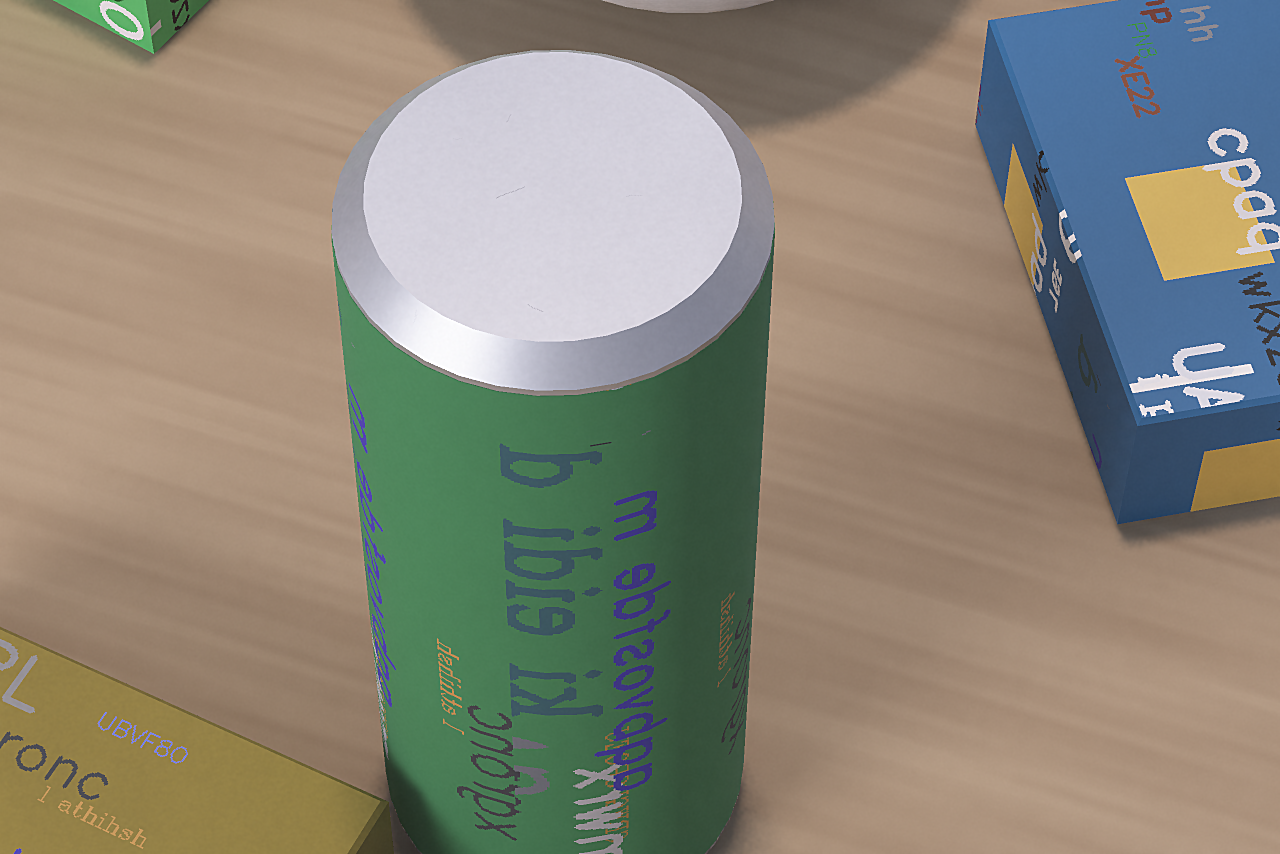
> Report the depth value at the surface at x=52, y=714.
approx. 49.3 centimeters
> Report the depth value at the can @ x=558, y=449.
approx. 41.0 centimeters
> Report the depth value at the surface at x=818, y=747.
approx. 52.4 centimeters
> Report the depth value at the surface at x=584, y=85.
approx. 42.3 centimeters
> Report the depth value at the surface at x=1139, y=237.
approx. 54.7 centimeters
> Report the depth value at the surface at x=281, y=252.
approx. 58.0 centimeters
